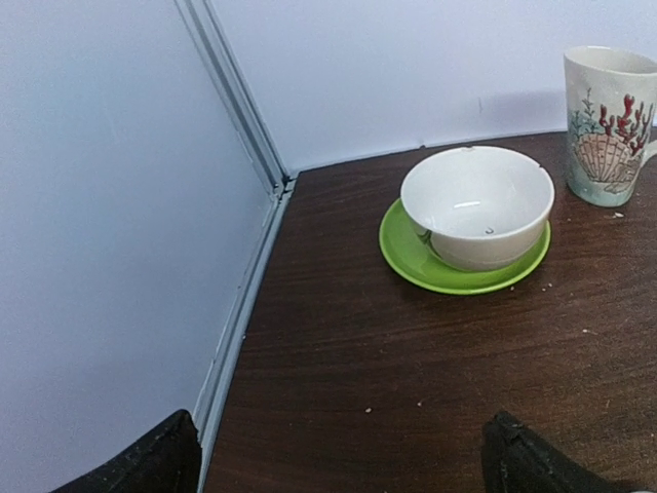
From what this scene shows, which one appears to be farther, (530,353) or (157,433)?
(530,353)

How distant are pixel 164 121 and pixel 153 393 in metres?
0.264

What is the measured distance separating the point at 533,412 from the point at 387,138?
0.397 meters

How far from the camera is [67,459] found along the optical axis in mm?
153

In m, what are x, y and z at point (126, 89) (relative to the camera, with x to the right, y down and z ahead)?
(-0.196, -0.155, 0.255)

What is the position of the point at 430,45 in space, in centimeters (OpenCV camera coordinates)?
(11.7, -26.3, 36.7)

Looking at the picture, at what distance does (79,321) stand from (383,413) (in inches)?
8.70

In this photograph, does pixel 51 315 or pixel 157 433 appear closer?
pixel 157 433

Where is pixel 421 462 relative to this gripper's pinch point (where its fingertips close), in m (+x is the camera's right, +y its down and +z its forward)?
(0.050, 0.072, 0.087)

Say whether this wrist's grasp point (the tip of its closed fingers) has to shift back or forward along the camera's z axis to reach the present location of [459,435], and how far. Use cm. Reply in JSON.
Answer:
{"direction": "forward", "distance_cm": 9.2}

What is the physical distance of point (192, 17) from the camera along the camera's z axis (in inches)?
13.50

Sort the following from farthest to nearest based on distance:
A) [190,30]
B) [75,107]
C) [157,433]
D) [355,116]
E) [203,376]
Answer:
[355,116], [190,30], [203,376], [75,107], [157,433]

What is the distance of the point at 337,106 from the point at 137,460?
46.1cm

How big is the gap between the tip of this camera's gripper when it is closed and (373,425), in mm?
130

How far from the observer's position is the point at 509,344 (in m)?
0.216

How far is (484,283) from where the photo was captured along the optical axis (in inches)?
9.43

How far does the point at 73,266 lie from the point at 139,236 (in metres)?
0.075

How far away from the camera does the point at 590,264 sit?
234mm

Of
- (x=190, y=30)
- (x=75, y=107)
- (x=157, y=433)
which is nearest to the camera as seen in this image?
(x=157, y=433)

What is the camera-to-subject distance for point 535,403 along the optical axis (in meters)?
0.181

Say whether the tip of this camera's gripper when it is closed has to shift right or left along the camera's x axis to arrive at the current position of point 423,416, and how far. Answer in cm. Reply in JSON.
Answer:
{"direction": "right", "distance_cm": 5.4}

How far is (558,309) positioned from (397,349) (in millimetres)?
127

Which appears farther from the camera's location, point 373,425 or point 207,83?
point 207,83

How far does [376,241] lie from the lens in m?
0.331

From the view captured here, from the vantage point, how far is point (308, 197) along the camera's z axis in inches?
16.79

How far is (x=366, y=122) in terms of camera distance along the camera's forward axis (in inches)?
17.96

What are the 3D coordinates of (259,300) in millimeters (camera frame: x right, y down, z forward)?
(-75, 42, 323)
